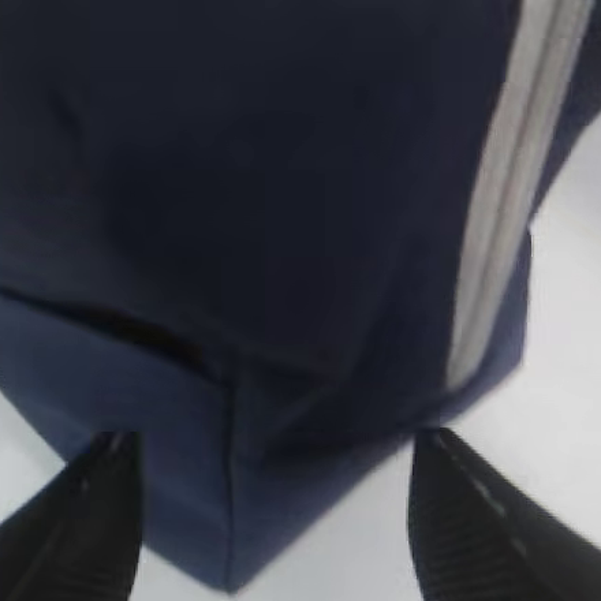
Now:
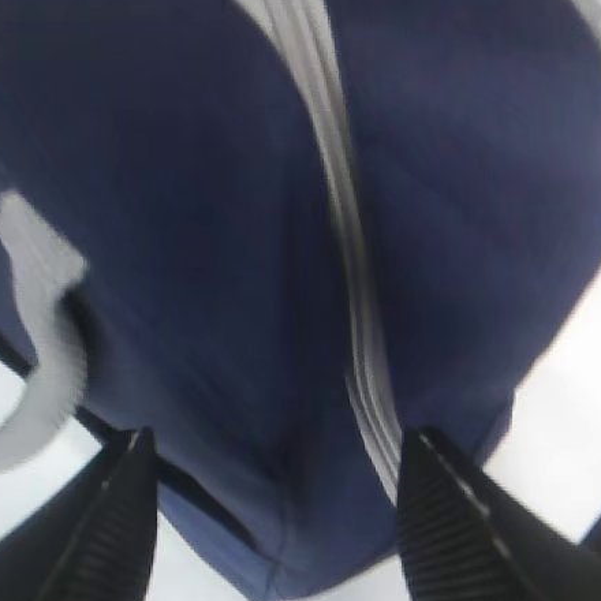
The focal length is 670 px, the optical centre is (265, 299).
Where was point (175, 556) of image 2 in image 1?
out of view
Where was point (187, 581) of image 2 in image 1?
out of view
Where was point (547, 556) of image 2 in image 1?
on the gripper
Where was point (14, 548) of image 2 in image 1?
on the gripper
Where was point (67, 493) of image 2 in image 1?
on the gripper
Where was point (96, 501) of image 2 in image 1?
on the gripper
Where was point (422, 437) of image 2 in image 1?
on the gripper
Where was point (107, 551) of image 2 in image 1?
on the gripper
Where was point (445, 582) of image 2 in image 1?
on the gripper
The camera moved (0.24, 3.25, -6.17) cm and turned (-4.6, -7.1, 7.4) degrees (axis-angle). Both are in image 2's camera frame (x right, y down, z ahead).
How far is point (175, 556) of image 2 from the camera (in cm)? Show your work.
Match in image 1: out of view, so can't triangulate
Depth ≈ 31.3 cm
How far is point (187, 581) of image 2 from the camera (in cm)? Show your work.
Match in image 1: out of view, so can't triangulate
Depth ≈ 31.1 cm
